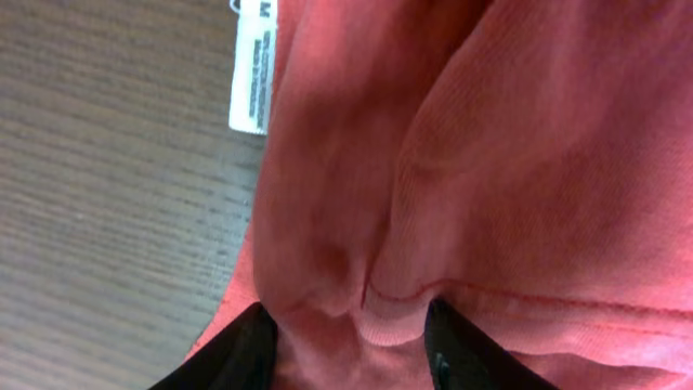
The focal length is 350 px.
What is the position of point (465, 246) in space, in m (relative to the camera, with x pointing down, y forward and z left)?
(0.012, 0.087, -0.028)

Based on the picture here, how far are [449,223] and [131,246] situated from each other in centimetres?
8.7

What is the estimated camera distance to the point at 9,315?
11.0cm

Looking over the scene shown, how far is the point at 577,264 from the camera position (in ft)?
0.27

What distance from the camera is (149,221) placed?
0.313ft

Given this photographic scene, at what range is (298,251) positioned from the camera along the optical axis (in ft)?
0.29

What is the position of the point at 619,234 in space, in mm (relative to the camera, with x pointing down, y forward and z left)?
(9, 80, -63)

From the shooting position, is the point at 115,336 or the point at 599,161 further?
the point at 115,336

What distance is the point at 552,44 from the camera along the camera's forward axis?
0.227 ft

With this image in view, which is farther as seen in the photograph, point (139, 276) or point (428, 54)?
point (139, 276)

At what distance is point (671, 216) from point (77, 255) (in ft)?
0.50

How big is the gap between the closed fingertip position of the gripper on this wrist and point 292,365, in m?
0.02

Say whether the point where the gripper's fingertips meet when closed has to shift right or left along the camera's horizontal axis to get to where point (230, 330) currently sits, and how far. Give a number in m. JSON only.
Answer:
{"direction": "left", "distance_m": 0.024}

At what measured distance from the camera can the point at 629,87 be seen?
7.3 cm

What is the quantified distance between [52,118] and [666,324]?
16.2 cm

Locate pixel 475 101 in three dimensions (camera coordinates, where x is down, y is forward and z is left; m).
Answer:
(-0.020, 0.072, -0.026)

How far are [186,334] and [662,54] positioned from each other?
13.8cm

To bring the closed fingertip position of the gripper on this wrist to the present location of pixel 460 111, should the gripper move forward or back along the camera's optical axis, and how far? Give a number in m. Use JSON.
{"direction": "back", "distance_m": 0.022}

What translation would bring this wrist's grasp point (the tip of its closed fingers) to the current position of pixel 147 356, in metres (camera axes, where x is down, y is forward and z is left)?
(0.018, 0.016, 0.063)

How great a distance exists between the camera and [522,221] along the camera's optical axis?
83mm

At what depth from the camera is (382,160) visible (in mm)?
81

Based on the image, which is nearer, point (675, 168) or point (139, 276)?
point (675, 168)

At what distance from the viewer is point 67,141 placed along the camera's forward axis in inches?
3.55

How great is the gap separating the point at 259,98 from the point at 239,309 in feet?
0.20

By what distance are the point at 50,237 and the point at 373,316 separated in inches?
3.71
